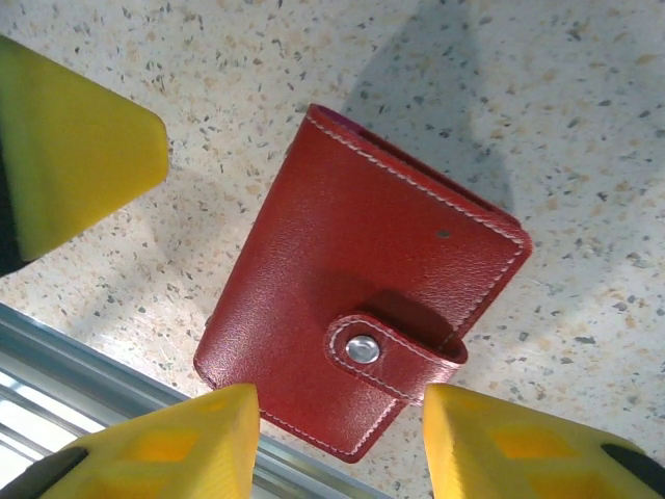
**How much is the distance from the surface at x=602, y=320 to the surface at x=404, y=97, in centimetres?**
9.1 centimetres

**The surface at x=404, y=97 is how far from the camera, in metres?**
0.120 metres

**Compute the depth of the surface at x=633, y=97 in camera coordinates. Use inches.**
4.1 inches

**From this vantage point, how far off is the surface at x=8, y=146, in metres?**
0.063 metres

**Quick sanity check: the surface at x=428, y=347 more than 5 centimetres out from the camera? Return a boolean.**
True

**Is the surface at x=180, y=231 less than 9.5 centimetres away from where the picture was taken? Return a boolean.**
False

